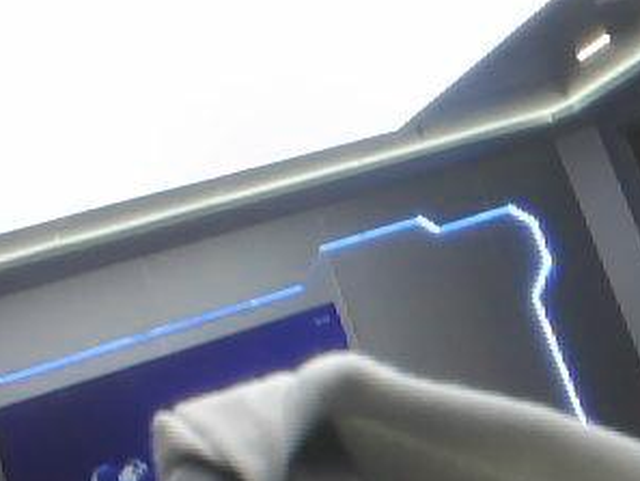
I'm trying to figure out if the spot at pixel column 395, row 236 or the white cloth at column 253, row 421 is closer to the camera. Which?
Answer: The white cloth at column 253, row 421.
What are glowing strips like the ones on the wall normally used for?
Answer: They're normally used for decorative or accent lighting.
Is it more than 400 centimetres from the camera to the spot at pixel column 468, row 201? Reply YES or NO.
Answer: YES.
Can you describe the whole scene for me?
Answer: The camera is tilted, looking up at a grey wall with glowing blue-white lines and a dark blue panel on the left. A very bright white area fills the upper left, with a pale light strip running along its edge. Something pale and folded, like cloth, blocks part of the view at the bottom.
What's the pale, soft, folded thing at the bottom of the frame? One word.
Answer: Fabric
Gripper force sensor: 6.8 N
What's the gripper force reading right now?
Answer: The gripper force reads 6.8 N.
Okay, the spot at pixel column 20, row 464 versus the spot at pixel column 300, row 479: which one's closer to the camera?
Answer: The spot at pixel column 300, row 479.
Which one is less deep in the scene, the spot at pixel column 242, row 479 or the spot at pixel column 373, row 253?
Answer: The spot at pixel column 242, row 479.
